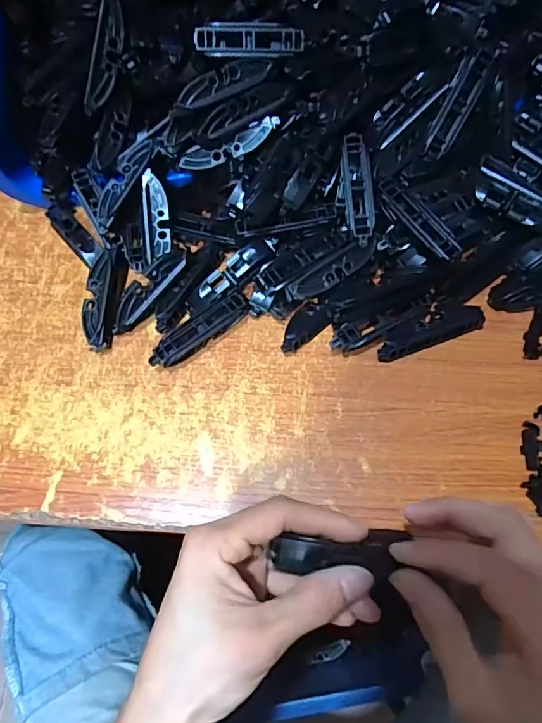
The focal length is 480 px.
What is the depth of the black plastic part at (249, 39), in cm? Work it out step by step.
Opposite edges: (193, 38), (304, 40)
Physical span ≈ 7.7 cm
Span in pixels = √((304 − 193)² + (40 − 38)²) = 111 px
Distance = focal length × physical span / span in pixels = 480 × 7.7 / 111 = 33.3 cm
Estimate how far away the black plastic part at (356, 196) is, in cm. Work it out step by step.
Opposite edges: (352, 133), (363, 245)
Physical span ≈ 8.0 cm
Span in pixels = √((363 − 352)² + (245 − 133)²) = 113 px
Distance = focal length × physical span / span in pixels = 480 × 8.0 / 113 = 34.0 cm
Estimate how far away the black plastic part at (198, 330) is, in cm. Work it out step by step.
Opposite edges: (151, 365), (246, 297)
Physical span ≈ 8.5 cm
Span in pixels = √((246 − 151)² + (365 − 297)²) = 117 px
Distance = focal length × physical span / span in pixels = 480 × 8.5 / 117 = 34.9 cm
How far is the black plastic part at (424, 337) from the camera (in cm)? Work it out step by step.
Opposite edges: (377, 352), (483, 312)
Physical span ≈ 8.2 cm
Span in pixels = √((483 − 377)² + (352 − 312)²) = 113 px
Distance = focal length × physical span / span in pixels = 480 × 8.2 / 113 = 34.8 cm
